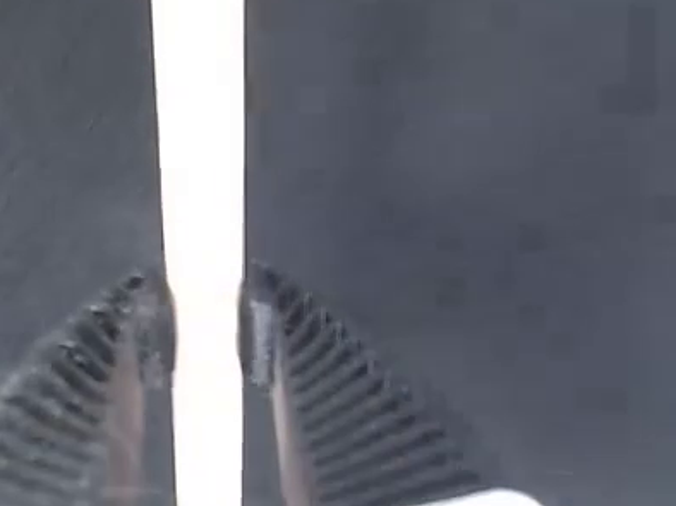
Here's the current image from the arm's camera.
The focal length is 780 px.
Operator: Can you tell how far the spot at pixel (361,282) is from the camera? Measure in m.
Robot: 0.21
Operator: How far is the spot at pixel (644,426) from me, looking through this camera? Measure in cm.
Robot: 25
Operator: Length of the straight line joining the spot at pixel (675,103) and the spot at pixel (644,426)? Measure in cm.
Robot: 10
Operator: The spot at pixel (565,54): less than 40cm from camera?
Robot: Yes.
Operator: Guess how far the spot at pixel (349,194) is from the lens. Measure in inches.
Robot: 8
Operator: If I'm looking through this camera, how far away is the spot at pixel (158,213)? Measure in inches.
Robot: 7
